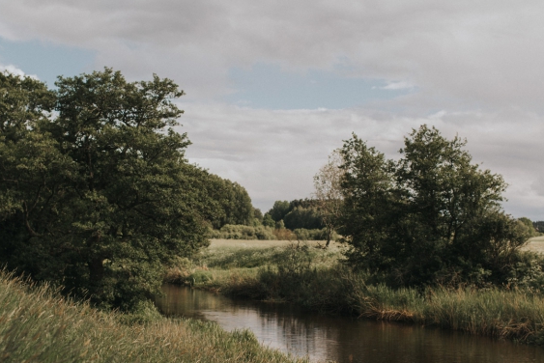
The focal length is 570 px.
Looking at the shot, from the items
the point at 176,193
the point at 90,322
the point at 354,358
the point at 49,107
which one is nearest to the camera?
the point at 90,322

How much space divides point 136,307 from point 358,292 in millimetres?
11508

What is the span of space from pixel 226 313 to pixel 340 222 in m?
8.30

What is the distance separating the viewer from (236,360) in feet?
32.3

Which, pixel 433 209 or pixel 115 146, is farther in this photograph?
pixel 433 209

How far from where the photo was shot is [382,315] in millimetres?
28045

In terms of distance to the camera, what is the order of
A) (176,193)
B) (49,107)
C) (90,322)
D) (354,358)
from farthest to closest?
1. (49,107)
2. (176,193)
3. (354,358)
4. (90,322)

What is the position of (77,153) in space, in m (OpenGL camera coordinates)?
(-9.09, 1.29, -26.07)

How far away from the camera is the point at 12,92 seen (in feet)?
99.7

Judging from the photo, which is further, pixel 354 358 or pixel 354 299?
pixel 354 299

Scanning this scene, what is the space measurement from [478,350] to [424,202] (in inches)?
389

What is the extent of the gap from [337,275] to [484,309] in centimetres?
979

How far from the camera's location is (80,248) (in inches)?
933

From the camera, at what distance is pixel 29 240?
2744cm

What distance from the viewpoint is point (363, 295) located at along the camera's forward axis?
29325 mm

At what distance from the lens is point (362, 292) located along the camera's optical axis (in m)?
29.6

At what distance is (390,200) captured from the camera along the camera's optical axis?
100ft

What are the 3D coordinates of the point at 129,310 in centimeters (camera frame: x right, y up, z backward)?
(-616, -559, -2438)

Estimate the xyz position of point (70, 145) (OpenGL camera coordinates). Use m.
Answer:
(-9.34, 1.67, -25.75)

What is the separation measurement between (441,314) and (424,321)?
103 centimetres

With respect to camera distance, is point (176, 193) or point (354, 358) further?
point (176, 193)

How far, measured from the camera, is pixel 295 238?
255 feet

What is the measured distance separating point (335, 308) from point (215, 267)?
1917 cm
